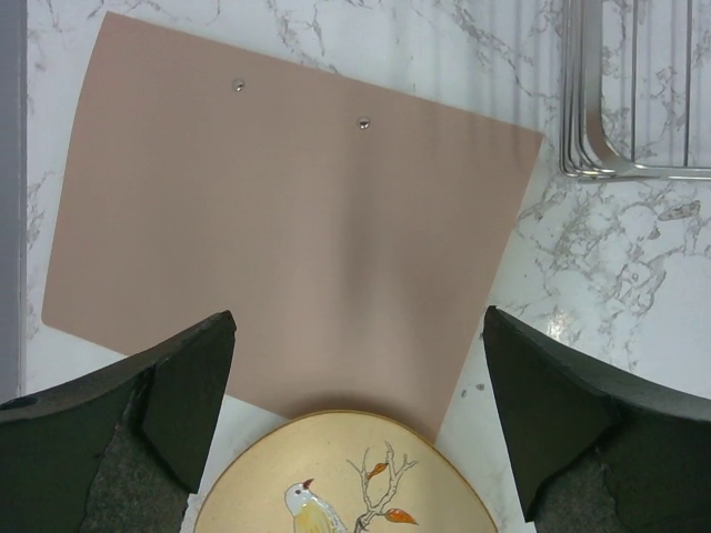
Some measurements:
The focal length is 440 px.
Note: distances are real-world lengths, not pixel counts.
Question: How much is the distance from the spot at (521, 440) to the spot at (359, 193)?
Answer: That's roughly 20.0 cm.

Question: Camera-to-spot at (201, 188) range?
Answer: Close to 30.1 cm.

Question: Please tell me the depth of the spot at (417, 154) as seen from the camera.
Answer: Approximately 27.9 cm.

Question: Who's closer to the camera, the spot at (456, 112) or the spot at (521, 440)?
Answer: The spot at (521, 440) sits closer.

